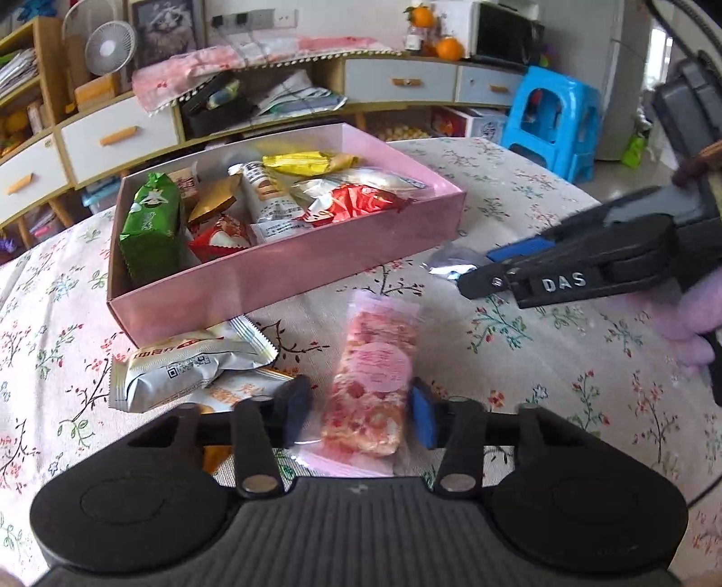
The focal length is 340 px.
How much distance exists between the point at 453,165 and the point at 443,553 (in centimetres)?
40.4

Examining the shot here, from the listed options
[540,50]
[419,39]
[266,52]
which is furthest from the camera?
[540,50]

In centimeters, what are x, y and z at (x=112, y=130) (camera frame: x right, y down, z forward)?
(-69.7, -50.4, 66.4)

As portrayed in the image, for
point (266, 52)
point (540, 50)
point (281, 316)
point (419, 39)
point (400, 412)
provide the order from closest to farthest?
point (400, 412), point (281, 316), point (266, 52), point (419, 39), point (540, 50)

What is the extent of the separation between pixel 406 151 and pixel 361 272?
24.7cm

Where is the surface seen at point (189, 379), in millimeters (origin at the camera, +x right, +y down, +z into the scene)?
(-75, 32, 134)

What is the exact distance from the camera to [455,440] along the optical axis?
76 mm

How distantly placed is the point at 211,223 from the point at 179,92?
0.828 m

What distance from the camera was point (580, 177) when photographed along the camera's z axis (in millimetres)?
1128

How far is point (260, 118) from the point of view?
0.873 metres

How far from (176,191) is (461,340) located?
0.228m

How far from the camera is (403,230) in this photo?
22.3 centimetres

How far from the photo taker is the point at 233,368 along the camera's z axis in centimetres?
14.7

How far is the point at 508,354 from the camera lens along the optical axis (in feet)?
0.605

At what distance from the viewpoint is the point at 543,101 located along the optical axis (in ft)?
3.891

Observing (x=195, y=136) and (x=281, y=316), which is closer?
(x=281, y=316)

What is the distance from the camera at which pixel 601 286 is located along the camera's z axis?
0.108m

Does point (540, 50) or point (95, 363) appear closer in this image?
point (95, 363)

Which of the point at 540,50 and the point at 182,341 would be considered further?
the point at 540,50

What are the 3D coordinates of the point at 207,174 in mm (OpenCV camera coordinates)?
(-150, -133, 293)

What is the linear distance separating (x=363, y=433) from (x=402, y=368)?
1.38 inches

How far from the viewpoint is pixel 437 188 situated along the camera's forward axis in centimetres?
25.7

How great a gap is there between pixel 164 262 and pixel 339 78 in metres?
1.026
